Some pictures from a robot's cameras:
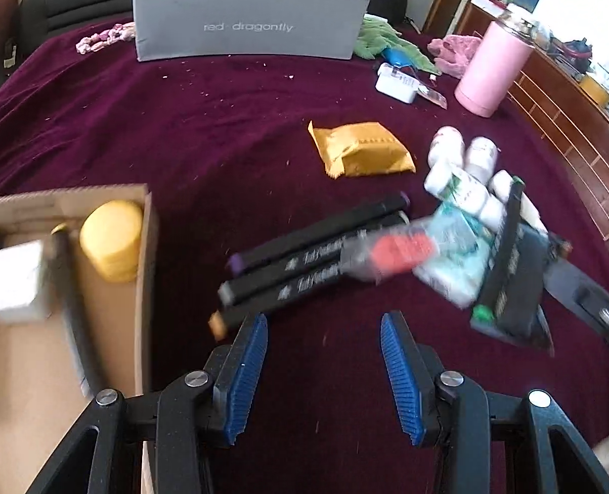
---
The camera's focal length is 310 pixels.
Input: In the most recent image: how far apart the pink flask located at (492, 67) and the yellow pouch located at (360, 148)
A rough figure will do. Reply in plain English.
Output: Around 0.27 meters, point to point.
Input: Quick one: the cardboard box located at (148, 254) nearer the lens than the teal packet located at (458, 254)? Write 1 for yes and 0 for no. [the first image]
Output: 1
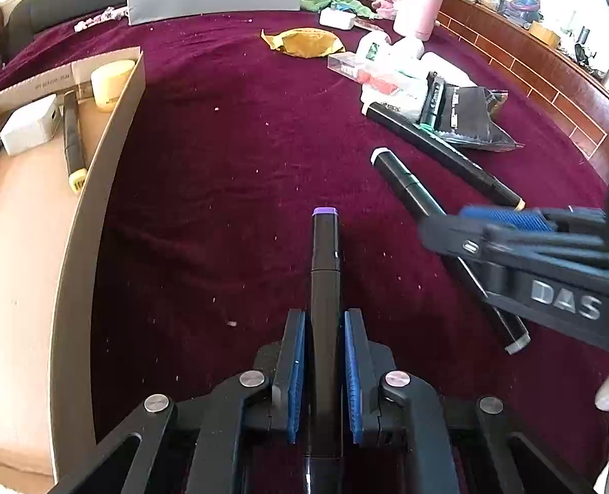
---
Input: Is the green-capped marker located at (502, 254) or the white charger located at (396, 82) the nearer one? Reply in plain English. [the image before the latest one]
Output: The green-capped marker is in front.
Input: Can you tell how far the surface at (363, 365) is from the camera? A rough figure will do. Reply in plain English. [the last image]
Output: Roughly 0.08 meters.
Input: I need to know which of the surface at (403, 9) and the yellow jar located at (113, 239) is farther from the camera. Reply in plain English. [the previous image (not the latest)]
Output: The surface at (403, 9).
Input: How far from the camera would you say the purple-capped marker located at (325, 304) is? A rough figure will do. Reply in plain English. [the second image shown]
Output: About 0.12 meters from the camera.
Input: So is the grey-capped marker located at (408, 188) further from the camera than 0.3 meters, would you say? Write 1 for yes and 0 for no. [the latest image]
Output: 0
